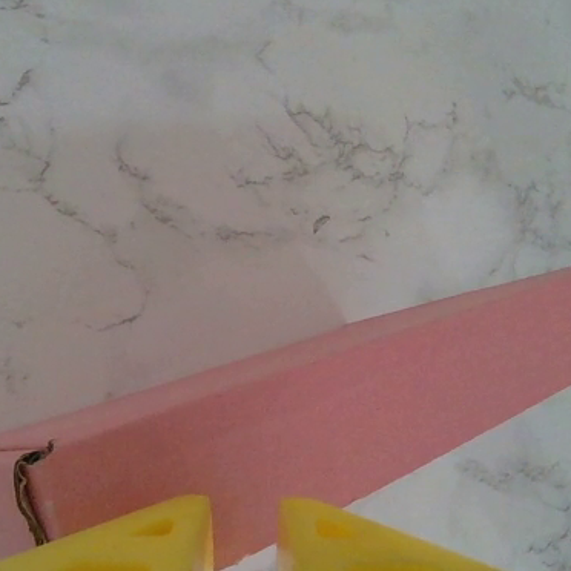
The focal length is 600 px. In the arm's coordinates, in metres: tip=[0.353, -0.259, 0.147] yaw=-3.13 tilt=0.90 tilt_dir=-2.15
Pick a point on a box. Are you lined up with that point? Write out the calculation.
Box: at (364, 398)
Where the gripper would land, going straight down: (231, 526)
Error right in the picture ≈ 0.031 m
Error up in the picture ≈ 0.023 m
Picture right, in the arm's axes = (cos(yaw), sin(yaw)) = (cos(-3.13), sin(-3.13)) = (-1.000, -0.012)
Picture up, in the arm's axes = (-sin(yaw), cos(yaw)) = (0.012, -1.000)
Move = error right * picture right + error up * picture up = 0.031 * (-1.000, -0.012) + 0.023 * (0.012, -1.000) = (-0.031, -0.023) m
Target = tip + move = (0.353, -0.259) + (-0.031, -0.023) = (0.322, -0.282) m
Length of the move = sqrt((-0.031)^2 + (-0.023)^2) = 0.039 m
Lined up (within 0.02 m)? 0.039 >= 0.02, so no
